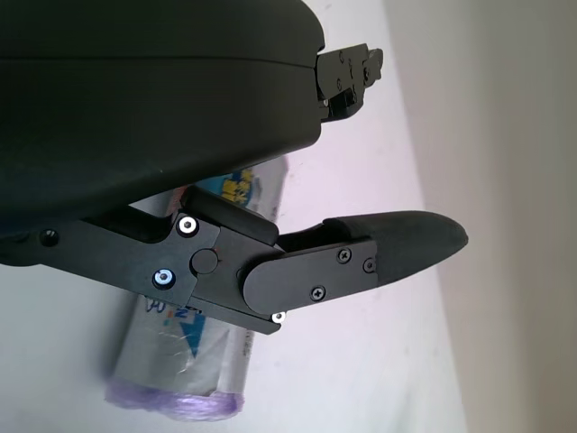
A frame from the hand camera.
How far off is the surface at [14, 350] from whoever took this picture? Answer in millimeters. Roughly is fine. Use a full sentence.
Along the camera's viewing axis, the surface at [14, 350] is 93 mm out.
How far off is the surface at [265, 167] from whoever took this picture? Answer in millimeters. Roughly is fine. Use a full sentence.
Along the camera's viewing axis, the surface at [265, 167] is 124 mm out.
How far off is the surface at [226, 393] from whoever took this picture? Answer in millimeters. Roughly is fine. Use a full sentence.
Along the camera's viewing axis, the surface at [226, 393] is 103 mm out.
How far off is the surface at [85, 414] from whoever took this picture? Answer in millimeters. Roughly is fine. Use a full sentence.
Along the camera's viewing axis, the surface at [85, 414] is 104 mm out.
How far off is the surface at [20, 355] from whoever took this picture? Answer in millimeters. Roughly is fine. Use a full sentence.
Along the camera's viewing axis, the surface at [20, 355] is 94 mm out.
